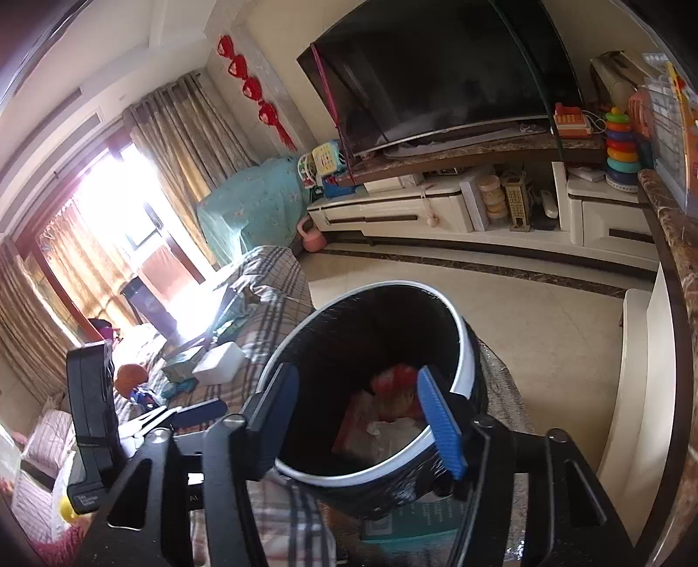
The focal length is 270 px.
> please estimate depth for the point at column 479, row 97
Answer in mm.
701 millimetres
> I want to know how far the point at column 323, row 167 is from the camera. Answer in mm.
1512 millimetres
> The point at column 248, row 147 and the point at column 411, row 195: which of them is farther from the lens?
the point at column 248, row 147
